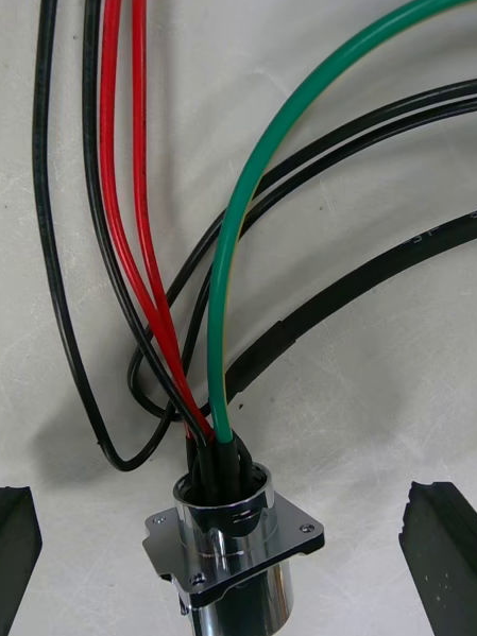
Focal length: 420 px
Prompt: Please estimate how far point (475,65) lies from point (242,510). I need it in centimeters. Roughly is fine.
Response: 9 cm

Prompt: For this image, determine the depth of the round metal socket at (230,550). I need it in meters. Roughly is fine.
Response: 0.08 m

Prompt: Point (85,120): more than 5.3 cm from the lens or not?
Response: yep

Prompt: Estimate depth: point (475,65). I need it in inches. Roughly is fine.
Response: 3 in

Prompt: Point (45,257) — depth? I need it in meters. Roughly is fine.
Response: 0.08 m

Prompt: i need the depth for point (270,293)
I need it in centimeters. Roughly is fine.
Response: 9 cm

